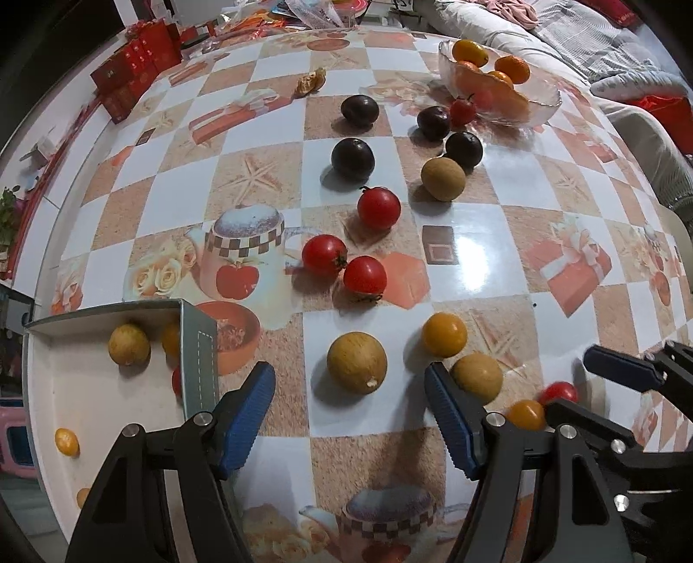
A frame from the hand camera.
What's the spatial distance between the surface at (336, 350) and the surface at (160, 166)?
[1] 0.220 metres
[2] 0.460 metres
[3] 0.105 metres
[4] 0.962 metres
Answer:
1
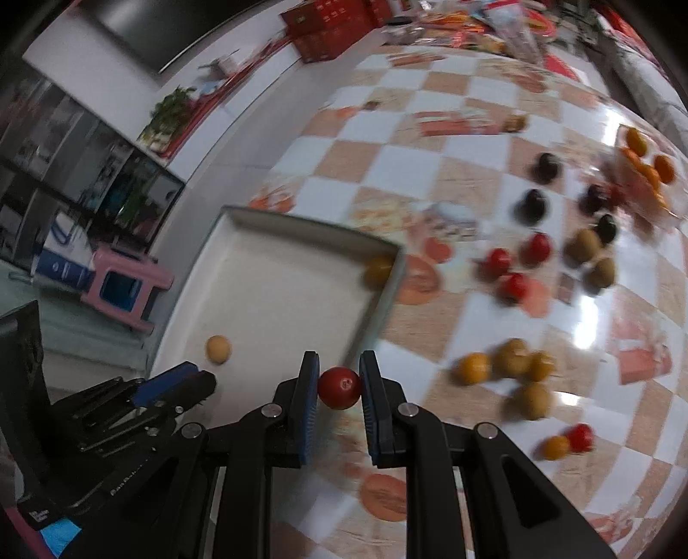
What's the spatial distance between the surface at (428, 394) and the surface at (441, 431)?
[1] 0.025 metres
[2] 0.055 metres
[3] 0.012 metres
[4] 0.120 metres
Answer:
4
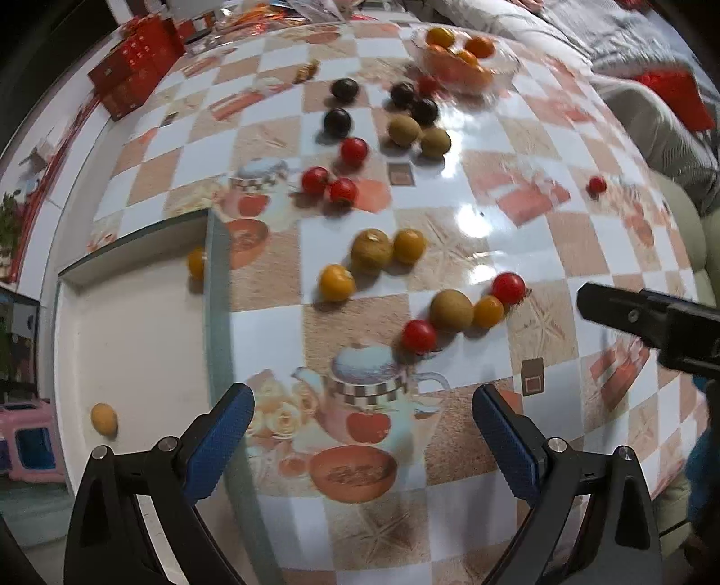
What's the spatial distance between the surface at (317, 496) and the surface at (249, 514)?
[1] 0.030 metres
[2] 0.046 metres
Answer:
2
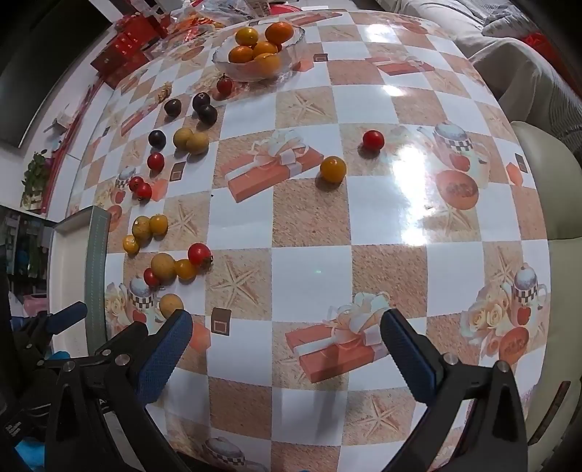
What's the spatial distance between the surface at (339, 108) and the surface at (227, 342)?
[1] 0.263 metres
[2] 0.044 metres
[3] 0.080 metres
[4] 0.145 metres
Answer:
1
